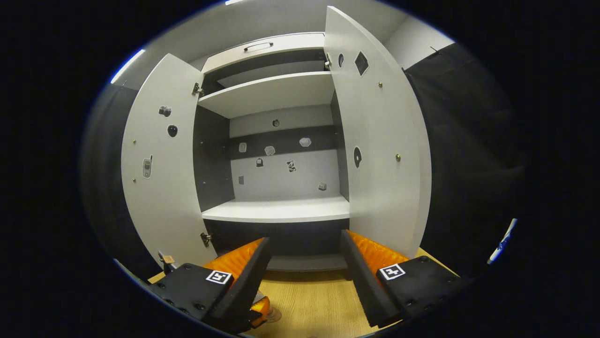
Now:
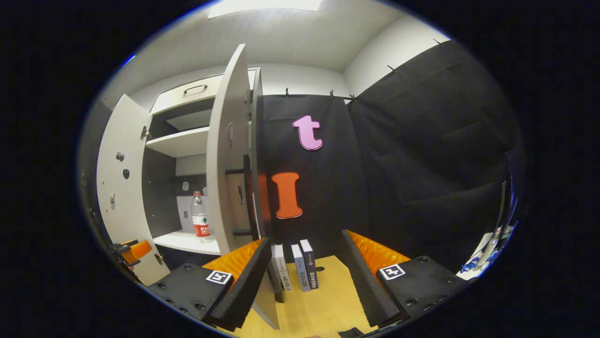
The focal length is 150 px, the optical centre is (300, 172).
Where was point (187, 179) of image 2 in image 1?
[244, 139]
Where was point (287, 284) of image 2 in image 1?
hidden
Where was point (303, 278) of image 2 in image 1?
hidden
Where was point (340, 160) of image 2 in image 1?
hidden
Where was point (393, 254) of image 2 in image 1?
on the gripper
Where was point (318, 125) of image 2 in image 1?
hidden
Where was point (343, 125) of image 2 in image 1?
hidden
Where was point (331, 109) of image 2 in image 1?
hidden
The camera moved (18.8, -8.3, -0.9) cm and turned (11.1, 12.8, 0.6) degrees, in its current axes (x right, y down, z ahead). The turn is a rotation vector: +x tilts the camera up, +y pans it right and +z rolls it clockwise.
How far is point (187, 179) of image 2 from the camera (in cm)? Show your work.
Same point in image 1: (244, 139)
Lens distortion: too large to triangulate
Depth ≈ 62.3 cm
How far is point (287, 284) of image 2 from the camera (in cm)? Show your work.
Same point in image 1: hidden, so can't triangulate
Depth ≈ 52.1 cm
